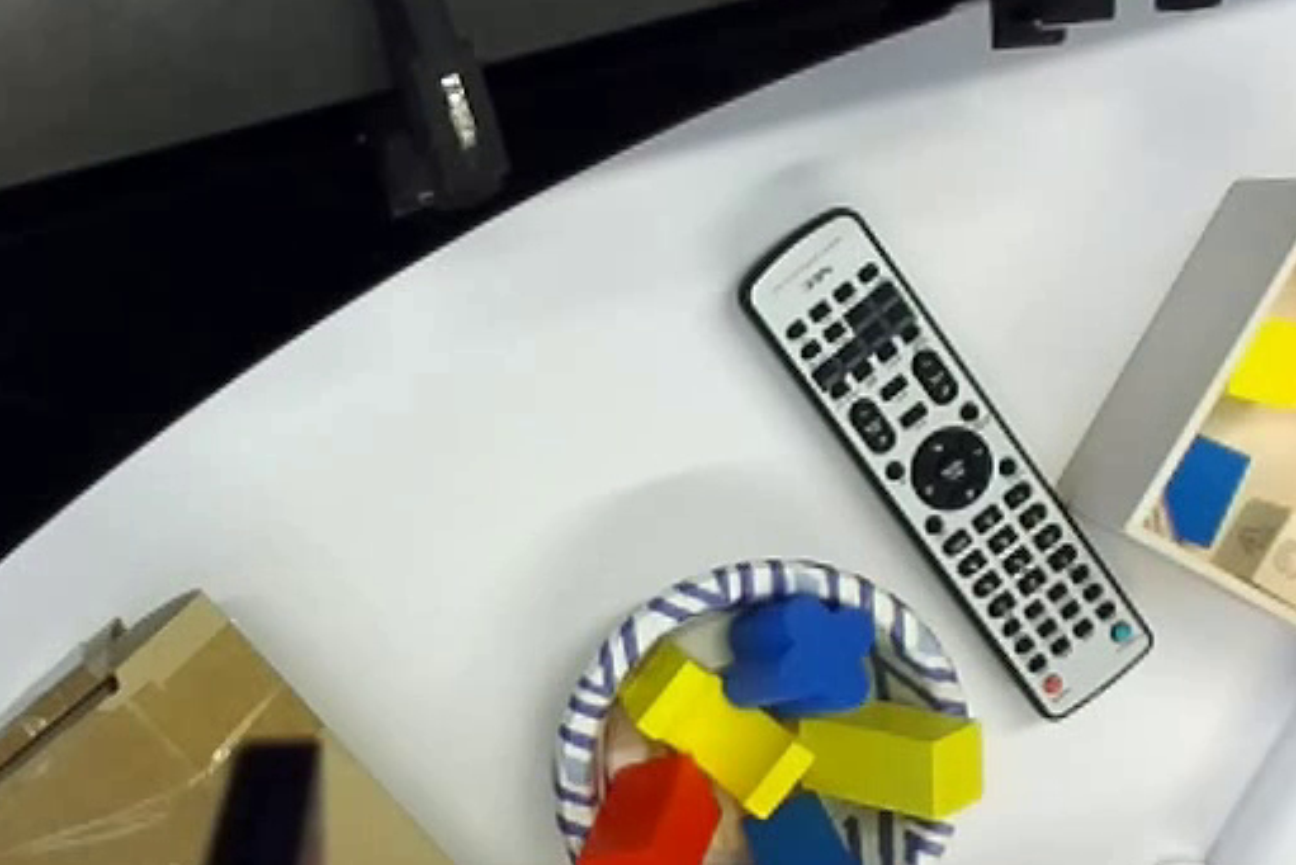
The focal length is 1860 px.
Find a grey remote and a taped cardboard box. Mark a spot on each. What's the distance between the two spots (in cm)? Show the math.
Grey remote: at (830, 300), depth ≈ 63.8 cm
Taped cardboard box: at (41, 845), depth ≈ 61.3 cm
Gap across the image ≈ 32.2 cm
Depth gap = 63.8 - 61.3 = 2.5 cm
Distance = √(gap across the image² + depth gap²) = √(32.2² + 2.5²) = 32.3 cm
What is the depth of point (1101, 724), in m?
0.71
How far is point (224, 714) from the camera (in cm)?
60.4
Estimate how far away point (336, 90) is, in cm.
48.6
